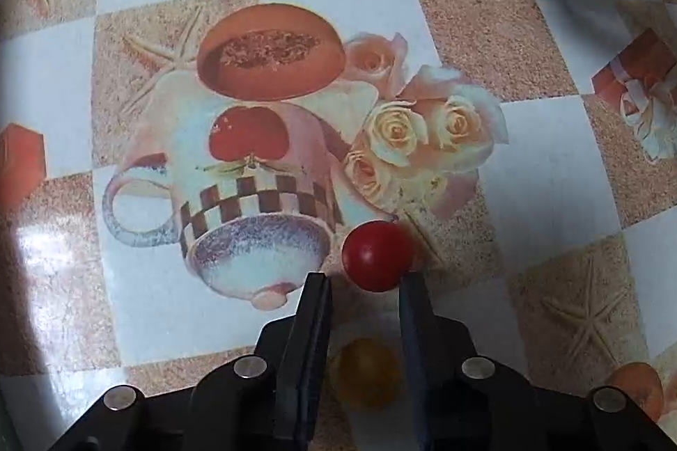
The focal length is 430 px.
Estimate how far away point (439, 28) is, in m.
0.169
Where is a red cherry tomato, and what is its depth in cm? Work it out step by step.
Position in the image: (377, 256)
Endpoints: (351, 281), (406, 227)
Apparent span = sqrt((406 - 351)^2 + (281 - 227)^2) = 77 px
Physical span: about 2.4 cm
Depth = focal length * physical span / apparent span = 430 * 2.4 / 77 = 13.4 cm
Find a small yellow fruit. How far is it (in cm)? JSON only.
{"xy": [366, 371], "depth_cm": 11.7}
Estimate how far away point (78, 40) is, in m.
0.132
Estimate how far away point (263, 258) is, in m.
0.128
